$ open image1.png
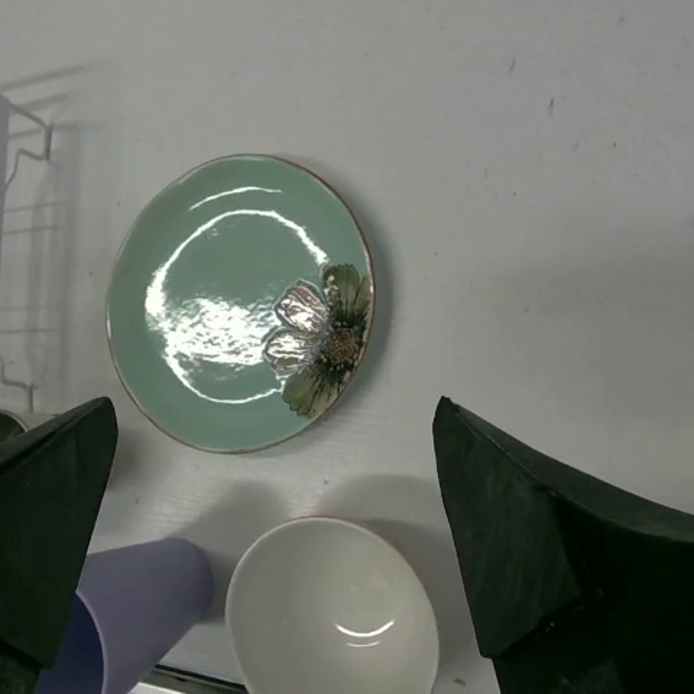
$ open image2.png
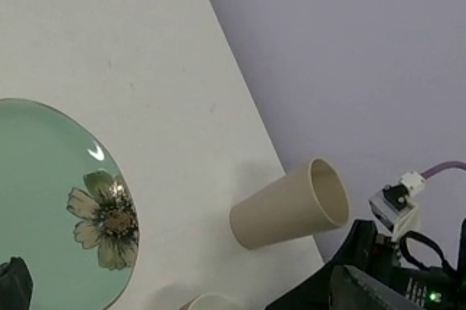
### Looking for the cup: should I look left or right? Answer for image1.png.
Left.

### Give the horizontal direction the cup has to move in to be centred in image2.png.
Left.

